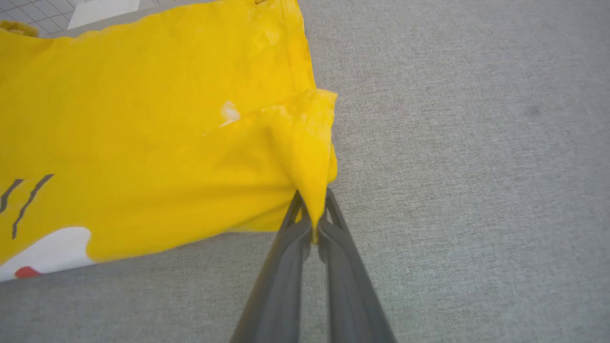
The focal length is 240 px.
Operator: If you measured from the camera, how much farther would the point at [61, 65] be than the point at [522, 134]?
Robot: about 61 mm
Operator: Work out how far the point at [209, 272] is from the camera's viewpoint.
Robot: about 141 mm
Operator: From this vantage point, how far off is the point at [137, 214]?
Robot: about 148 mm
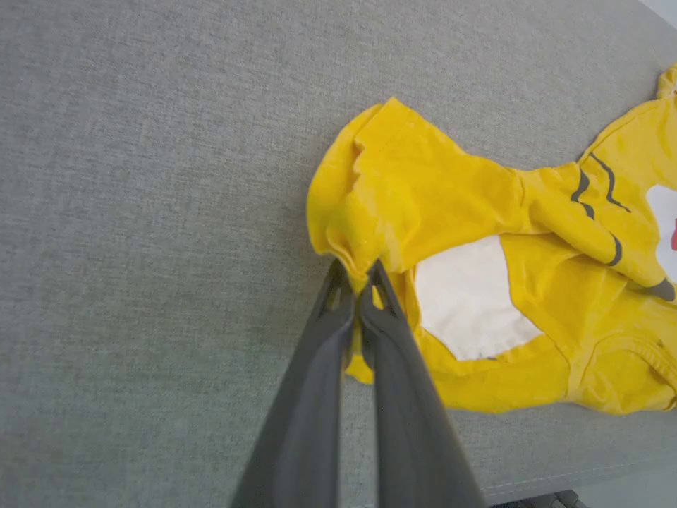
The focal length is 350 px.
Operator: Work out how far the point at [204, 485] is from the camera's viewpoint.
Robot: about 130 mm
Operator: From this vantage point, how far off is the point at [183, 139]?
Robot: about 139 mm
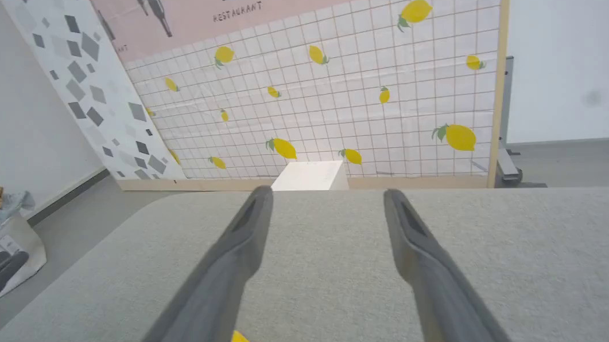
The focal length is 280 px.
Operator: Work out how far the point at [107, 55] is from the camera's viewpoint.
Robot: about 1110 mm
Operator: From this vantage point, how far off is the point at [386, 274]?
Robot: about 291 mm
